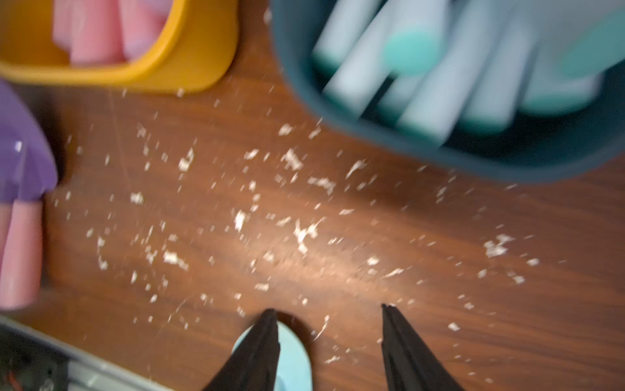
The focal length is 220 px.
From the camera, how far is the surface at (418, 224)? Reply in plain English.

The camera sees the surface at (418, 224) at a depth of 0.181 m.

Give me the range from the camera to the surface at (479, 350). Reply in plain English.

Measured from the camera, the surface at (479, 350) is 0.176 m away.

dist the surface at (531, 329) to the surface at (472, 181)? Reply in plain English.

Measured in 3D, the distance from the surface at (531, 329) to the surface at (472, 181) is 0.116 m.

Figure out whether the surface at (324, 294) or the surface at (184, 48) is nearer the camera. Reply in plain English.

For the surface at (184, 48) versus the surface at (324, 294), closer to the camera is the surface at (184, 48).

How far is the surface at (531, 329) from where the picture was taken? Reply in plain English.

The z-distance from the camera to the surface at (531, 329) is 0.170 m.

Kindly provide the distance between the surface at (151, 130) and the surface at (324, 294). Reply in plain English.

The segment joining the surface at (151, 130) and the surface at (324, 294) has a length of 0.222 m.

